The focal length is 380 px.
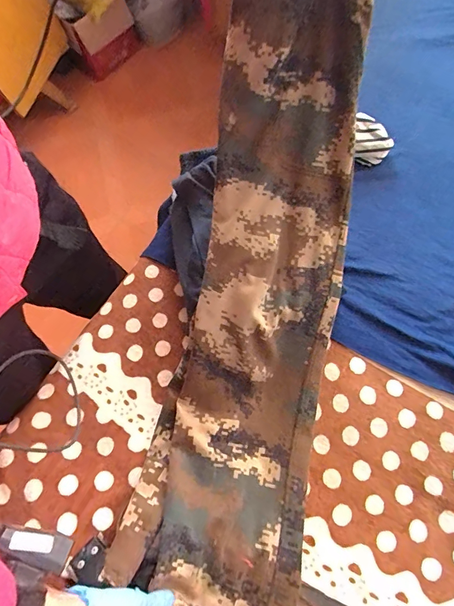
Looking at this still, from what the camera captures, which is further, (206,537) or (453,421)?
(453,421)

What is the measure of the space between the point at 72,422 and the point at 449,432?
0.59 meters

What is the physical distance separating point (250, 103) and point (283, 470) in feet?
1.78

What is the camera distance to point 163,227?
706 mm

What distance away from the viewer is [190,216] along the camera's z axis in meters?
0.63

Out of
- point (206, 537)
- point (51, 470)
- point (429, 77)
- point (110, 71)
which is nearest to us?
point (206, 537)

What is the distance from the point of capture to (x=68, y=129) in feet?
4.90

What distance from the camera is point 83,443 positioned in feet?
1.97

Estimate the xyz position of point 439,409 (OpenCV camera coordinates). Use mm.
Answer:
(345, 170, 610)

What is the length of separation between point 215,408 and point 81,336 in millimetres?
274

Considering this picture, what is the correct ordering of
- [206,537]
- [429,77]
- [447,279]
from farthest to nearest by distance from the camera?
[429,77] → [447,279] → [206,537]

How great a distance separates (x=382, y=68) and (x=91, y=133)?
1142 mm

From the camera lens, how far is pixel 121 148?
5.032 feet

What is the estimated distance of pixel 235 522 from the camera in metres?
0.53

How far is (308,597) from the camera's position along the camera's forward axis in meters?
0.53

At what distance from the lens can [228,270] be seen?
538 mm

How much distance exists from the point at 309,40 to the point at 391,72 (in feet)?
1.72

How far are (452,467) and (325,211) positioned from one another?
44.2 centimetres

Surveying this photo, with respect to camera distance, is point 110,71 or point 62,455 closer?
point 62,455

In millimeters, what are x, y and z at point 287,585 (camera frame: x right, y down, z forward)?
(80, 364, 519)

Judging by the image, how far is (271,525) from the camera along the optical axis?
21.64 inches

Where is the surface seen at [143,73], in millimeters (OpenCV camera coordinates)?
(-358, -984, 1550)

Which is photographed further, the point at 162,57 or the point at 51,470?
the point at 162,57
